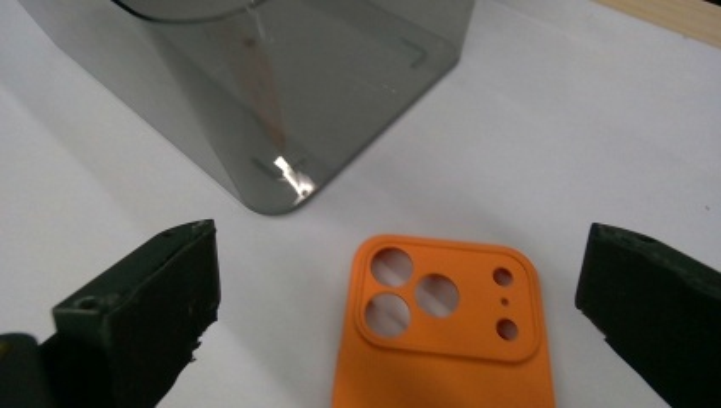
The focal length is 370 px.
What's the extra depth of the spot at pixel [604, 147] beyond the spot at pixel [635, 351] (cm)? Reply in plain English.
From the camera, the spot at pixel [604, 147] is more distant than the spot at pixel [635, 351] by 11.6 cm.
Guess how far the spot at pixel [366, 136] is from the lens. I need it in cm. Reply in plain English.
Along the camera's viewing axis, the spot at pixel [366, 136] is 18.9 cm out.
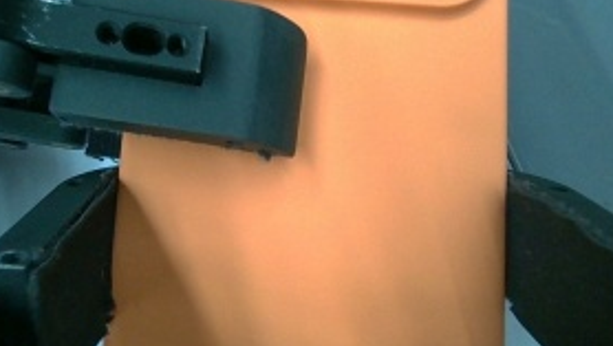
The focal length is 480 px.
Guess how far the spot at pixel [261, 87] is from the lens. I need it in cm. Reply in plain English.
Along the camera's viewing axis, the spot at pixel [261, 87] is 7.8 cm out.
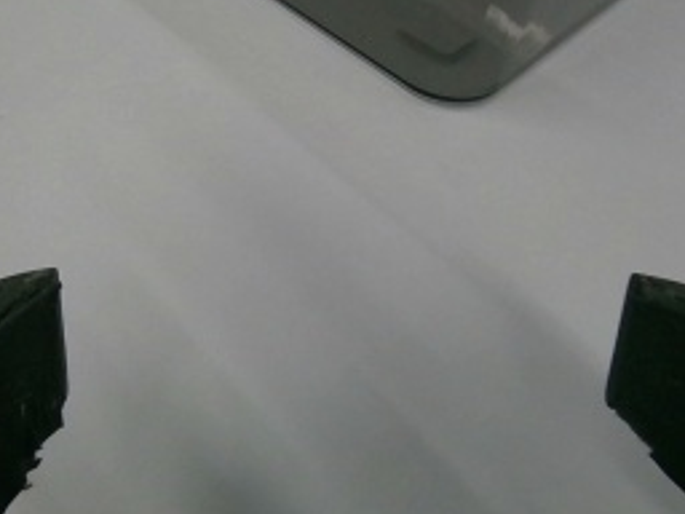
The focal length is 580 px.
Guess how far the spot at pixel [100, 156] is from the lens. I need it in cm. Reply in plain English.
Along the camera's viewing axis, the spot at pixel [100, 156] is 16.5 cm out.
